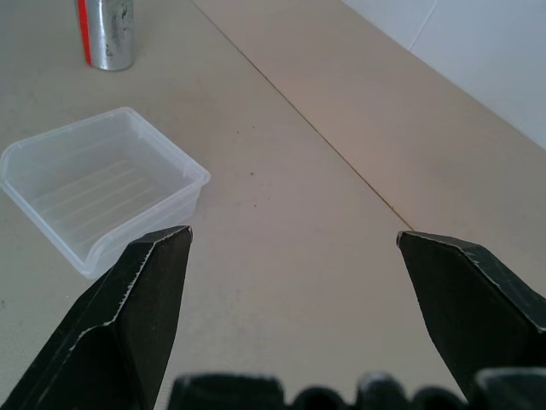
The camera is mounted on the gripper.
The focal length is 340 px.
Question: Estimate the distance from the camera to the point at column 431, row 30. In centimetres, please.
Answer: The camera is 65.5 cm from the point at column 431, row 30.

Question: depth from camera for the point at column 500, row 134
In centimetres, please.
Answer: The camera is 56.7 cm from the point at column 500, row 134.

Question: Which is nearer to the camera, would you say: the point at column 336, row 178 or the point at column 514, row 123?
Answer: The point at column 336, row 178 is nearer.

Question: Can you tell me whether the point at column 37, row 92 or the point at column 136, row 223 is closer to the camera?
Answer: The point at column 136, row 223, by the look of it.

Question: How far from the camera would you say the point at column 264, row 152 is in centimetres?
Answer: Somewhere near 36.2 cm.

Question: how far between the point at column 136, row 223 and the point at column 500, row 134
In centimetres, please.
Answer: It's about 60.4 cm.

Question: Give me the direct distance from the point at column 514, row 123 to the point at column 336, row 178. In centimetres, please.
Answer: I get 43.4 cm.

